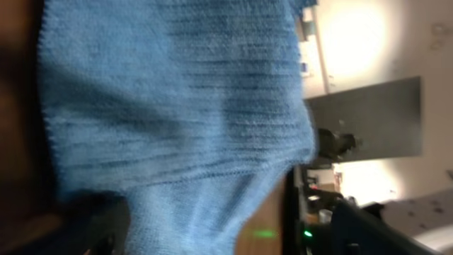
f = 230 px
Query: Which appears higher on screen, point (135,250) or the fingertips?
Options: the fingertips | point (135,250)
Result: the fingertips
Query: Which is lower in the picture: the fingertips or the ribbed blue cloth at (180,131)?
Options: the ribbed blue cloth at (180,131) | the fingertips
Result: the fingertips
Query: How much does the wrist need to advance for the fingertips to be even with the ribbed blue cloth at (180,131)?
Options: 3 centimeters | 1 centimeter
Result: 3 centimeters
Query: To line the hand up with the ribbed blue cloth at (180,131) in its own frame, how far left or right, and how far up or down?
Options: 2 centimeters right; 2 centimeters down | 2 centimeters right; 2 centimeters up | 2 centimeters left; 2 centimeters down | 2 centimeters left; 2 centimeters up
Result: 2 centimeters left; 2 centimeters up
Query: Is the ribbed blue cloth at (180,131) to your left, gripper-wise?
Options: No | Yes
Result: Yes
